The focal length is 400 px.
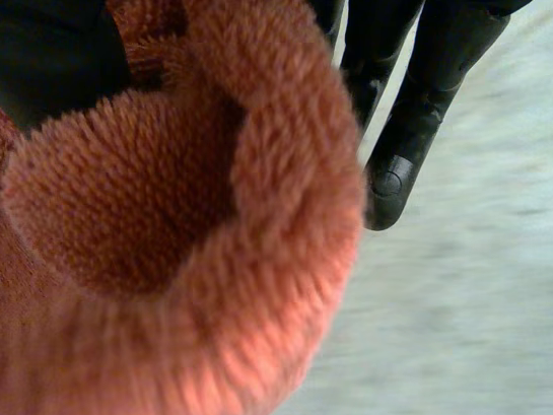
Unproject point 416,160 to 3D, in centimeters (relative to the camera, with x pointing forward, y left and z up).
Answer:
(29.8, -10.2, 3.4)

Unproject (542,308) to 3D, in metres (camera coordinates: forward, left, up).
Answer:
(0.467, -0.303, -0.116)

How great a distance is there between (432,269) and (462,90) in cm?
27.5

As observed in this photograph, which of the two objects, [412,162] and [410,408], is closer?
[412,162]

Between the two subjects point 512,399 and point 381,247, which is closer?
point 512,399

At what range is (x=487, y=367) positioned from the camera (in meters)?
0.45

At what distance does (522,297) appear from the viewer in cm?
47.6

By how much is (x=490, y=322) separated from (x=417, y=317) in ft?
0.26

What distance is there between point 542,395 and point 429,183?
0.27 m

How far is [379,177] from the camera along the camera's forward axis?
29.1 centimetres

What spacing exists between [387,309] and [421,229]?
0.378ft

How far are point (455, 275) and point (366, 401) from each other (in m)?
0.19

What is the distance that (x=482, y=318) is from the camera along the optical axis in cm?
47.5

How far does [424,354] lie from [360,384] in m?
0.08

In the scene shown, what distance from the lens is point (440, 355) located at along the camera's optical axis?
1.533ft

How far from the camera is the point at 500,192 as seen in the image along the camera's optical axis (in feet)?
1.74

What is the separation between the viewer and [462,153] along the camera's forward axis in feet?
1.84

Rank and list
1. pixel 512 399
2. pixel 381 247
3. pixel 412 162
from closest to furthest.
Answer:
pixel 412 162
pixel 512 399
pixel 381 247

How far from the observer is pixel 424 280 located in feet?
1.65

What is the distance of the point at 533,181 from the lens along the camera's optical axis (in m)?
0.53

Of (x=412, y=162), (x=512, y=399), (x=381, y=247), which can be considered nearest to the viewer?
(x=412, y=162)

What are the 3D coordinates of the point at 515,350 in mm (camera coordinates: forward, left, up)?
(455, -268, -161)

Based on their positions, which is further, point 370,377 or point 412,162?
point 370,377
